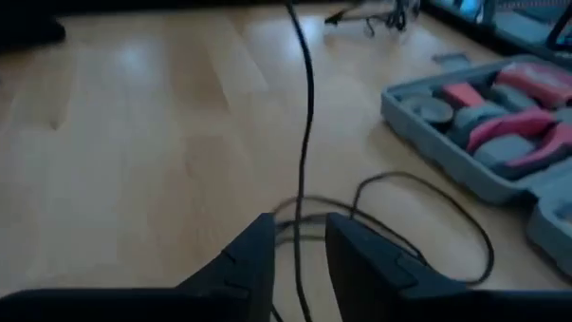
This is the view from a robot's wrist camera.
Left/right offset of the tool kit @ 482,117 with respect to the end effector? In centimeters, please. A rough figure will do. 15 cm right
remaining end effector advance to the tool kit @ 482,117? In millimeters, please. 138 mm
